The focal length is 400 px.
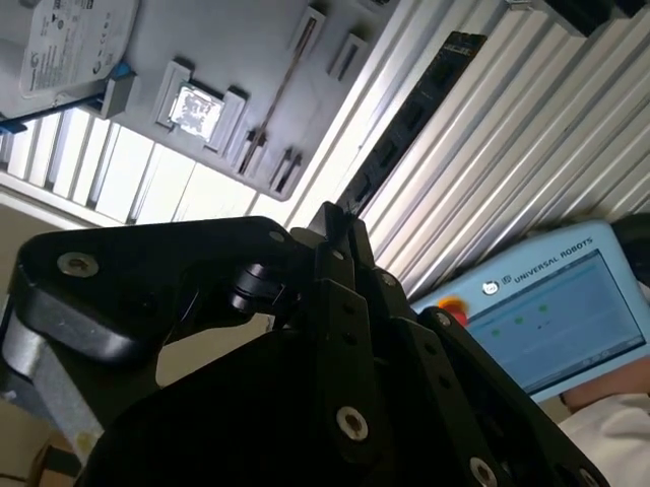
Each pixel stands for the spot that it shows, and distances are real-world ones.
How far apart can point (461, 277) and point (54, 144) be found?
0.405 meters

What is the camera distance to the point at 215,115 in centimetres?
33.0

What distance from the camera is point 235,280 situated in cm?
10.3

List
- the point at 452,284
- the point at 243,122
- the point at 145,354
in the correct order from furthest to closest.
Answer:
1. the point at 452,284
2. the point at 243,122
3. the point at 145,354

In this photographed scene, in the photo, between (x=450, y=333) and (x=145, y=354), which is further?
(x=450, y=333)

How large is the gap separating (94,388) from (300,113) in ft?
1.011

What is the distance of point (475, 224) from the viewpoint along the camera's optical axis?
1.332ft

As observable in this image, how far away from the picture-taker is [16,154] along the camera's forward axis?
1.191 ft

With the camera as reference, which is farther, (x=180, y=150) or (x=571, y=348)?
(x=571, y=348)

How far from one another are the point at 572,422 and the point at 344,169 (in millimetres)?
544

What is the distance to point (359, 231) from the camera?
145 mm

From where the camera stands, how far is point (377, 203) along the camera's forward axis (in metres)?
0.393

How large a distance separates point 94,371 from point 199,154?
12.37 inches

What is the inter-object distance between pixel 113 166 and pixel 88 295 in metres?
0.350

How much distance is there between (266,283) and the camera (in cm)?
10.8

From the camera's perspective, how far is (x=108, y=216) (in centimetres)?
39.7

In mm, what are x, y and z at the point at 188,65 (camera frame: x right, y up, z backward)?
(-109, 142, -319)

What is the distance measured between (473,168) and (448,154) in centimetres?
2.9

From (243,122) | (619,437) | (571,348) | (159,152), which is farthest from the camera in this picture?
(619,437)

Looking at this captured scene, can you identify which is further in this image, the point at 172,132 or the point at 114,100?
the point at 172,132

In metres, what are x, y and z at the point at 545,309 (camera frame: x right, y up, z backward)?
(0.236, -0.071, -0.424)

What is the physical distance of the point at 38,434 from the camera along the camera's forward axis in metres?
1.394

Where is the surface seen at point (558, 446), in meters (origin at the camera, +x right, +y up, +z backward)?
(0.048, -0.042, -0.082)
